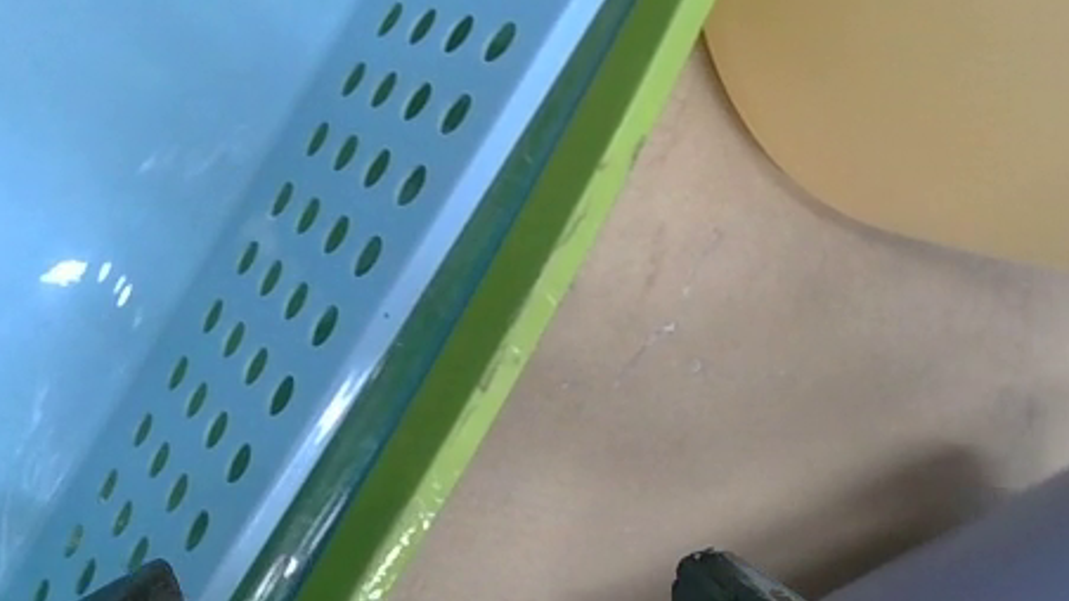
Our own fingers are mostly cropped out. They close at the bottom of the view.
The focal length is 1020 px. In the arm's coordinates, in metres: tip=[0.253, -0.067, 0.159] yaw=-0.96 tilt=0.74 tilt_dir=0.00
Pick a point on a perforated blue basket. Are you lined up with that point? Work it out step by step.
Perforated blue basket: at (5, 126)
Going straight down, the gripper lands at: (340, 484)
Error right in the picture ~ -0.047 m
Error up in the picture ~ 0.063 m
Picture right, in the arm's axes = (cos(yaw), sin(yaw)) = (cos(-0.96), sin(-0.96)) = (0.574, -0.819)
Picture up, in the arm's axes = (-sin(yaw), cos(yaw)) = (0.819, 0.574)
Move = error right * picture right + error up * picture up = -0.047 * (0.574, -0.819) + 0.063 * (0.819, 0.574) = (0.025, 0.075) m
New position = tip + move = (0.253, -0.067) + (0.025, 0.075) = (0.278, 0.008) m
Length of the move = sqrt(0.025**2 + 0.075**2) = 0.079 m
Lined up (within 0.02 m)? 0.079 >= 0.02, so no
